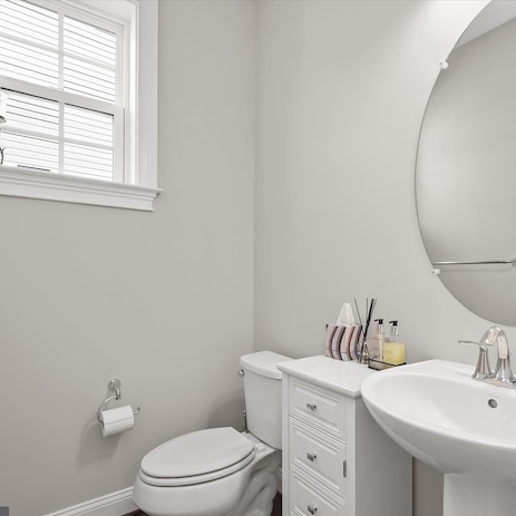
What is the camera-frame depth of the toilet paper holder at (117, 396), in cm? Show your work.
Edges: (118, 378), (99, 421)
Actual size across the line of sight ≈ 22.4 cm
Size in the image = √((118 − 99)² + (421 − 378)²) = 47 px
Focal length ≈ 370 px
Distance = focal length × actual size / size in the image = 370 × 22.4 / 47 = 176.3 cm
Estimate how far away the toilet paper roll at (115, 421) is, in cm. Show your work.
Edges: (99, 421), (134, 413)
Actual size across the line of sight ≈ 16.0 cm
Size in the image = √((134 − 99)² + (421 − 413)²) = 36 px
Distance = focal length × actual size / size in the image = 370 × 16.0 / 36 = 164.4 cm
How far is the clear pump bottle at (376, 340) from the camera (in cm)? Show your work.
Edges: (377, 318), (374, 360)
Actual size across the line of sight ≈ 15.5 cm
Size in the image = √((377 − 374)² + (360 − 318)²) = 42 px
Distance = focal length × actual size / size in the image = 370 × 15.5 / 42 = 136.5 cm
